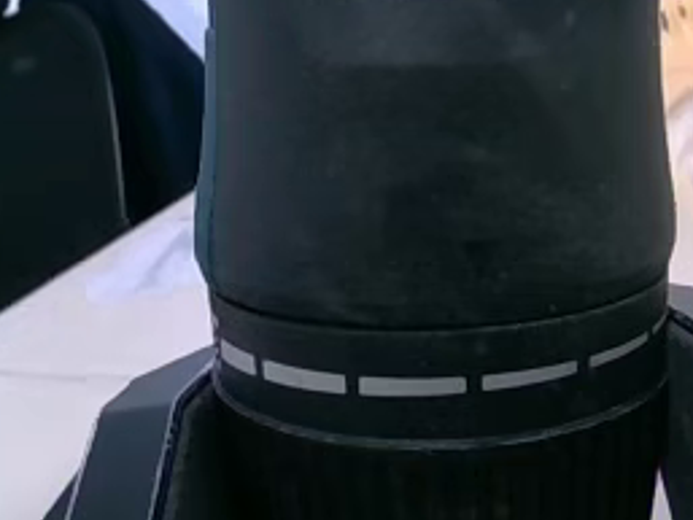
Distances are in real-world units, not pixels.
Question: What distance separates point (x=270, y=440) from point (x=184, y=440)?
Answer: 0.6 cm.

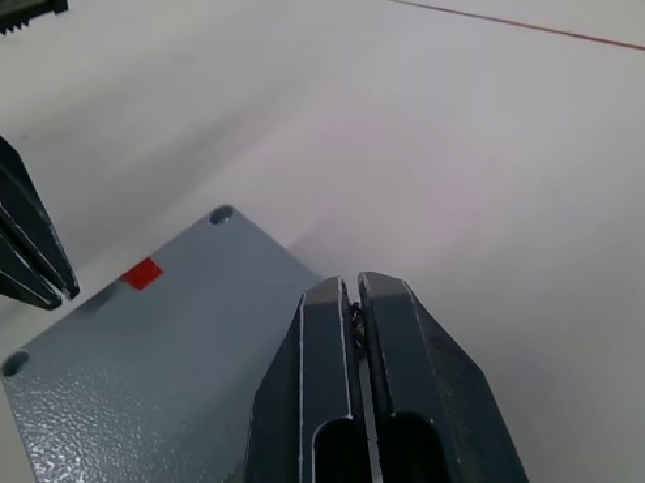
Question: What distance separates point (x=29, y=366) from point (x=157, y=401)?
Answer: 3.8 cm.

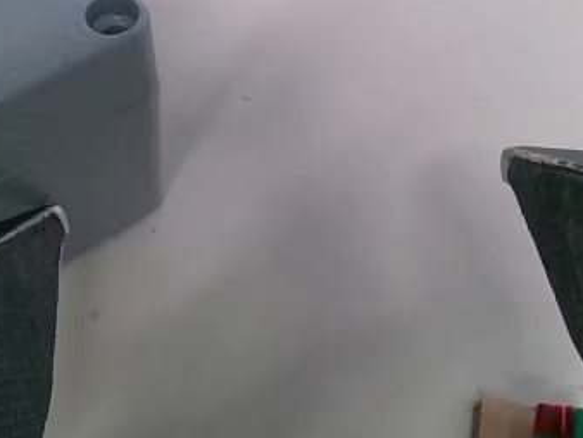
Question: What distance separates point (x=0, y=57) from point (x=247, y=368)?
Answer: 7.1 cm.

